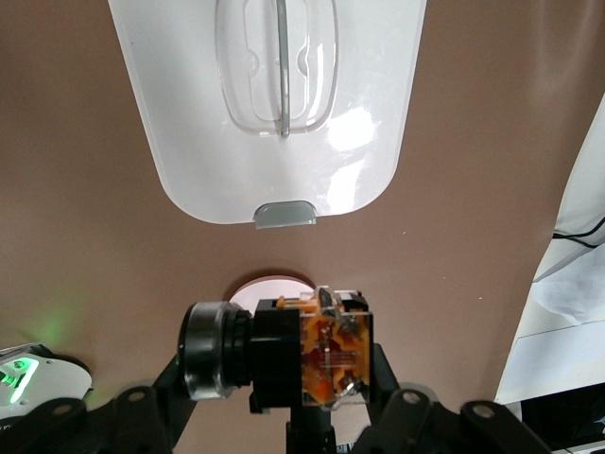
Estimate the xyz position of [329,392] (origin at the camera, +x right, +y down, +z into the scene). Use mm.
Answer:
(8, 55, 125)

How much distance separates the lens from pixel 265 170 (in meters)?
0.352

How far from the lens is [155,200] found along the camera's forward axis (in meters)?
0.523

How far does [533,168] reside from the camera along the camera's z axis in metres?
0.586

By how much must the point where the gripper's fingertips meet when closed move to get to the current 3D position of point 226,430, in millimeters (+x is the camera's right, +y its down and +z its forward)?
(-192, 448, 765)

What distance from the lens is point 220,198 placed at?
14.29 inches

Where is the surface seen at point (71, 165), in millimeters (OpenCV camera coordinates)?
(-306, -85, 475)

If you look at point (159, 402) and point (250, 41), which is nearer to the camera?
point (159, 402)

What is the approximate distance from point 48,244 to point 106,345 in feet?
0.840

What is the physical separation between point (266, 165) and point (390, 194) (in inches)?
11.26

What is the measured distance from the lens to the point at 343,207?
389 millimetres

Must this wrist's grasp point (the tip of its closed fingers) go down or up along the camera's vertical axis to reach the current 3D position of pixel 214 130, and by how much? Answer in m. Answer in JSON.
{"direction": "up", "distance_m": 0.150}

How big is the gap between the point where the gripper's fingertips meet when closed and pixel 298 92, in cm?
23.3

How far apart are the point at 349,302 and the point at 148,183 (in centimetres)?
44.5

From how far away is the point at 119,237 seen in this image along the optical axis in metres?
0.554

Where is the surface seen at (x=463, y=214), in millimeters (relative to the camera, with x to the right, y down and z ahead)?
(271, -29, 625)

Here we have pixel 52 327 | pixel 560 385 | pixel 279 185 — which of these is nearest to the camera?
pixel 279 185

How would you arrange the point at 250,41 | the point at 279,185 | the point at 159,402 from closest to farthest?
the point at 159,402
the point at 250,41
the point at 279,185

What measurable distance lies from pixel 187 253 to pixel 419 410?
1.755 ft

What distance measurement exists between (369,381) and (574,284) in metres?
0.883

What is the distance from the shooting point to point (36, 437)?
0.091 metres

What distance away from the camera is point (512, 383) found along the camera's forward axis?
42.55 inches

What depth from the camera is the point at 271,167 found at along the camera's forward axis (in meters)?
0.351

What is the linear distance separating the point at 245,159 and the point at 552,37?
1.400 feet

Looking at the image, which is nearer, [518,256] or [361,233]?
[361,233]

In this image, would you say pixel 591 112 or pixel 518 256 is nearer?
pixel 591 112

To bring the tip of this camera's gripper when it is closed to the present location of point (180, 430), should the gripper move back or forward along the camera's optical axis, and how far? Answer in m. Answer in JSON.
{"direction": "back", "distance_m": 0.036}
